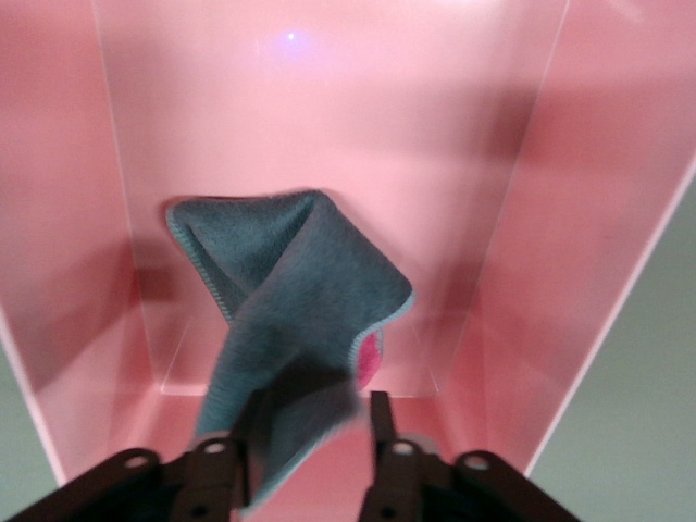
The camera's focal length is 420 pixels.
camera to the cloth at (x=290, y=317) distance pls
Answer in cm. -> Estimated at 18.4 cm.
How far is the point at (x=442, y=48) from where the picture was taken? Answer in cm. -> It's roughly 20.9 cm from the lens.
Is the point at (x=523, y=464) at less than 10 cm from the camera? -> no
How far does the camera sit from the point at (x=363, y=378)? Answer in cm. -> Estimated at 28.5 cm.
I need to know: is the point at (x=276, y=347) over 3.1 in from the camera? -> yes
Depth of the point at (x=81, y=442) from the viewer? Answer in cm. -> The depth is 20.6 cm.
